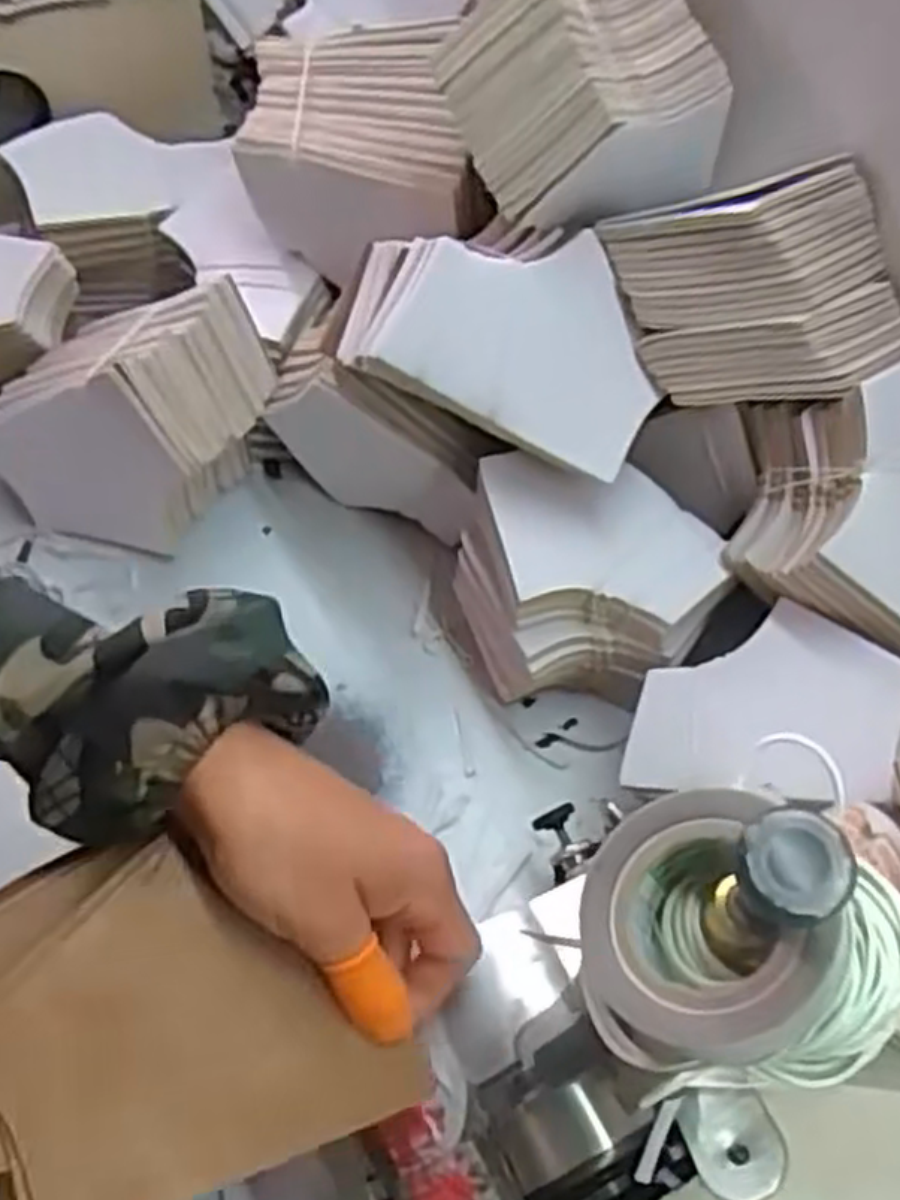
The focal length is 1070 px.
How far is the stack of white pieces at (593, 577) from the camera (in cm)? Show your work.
Opposite edges: (453, 581), (732, 581)
True size: about 15.7 cm
Size in pixels = 732 - 453 = 279 px
Depth = focal length * true size / size in pixels = 1070 * 15.7 / 279 = 60.2 cm
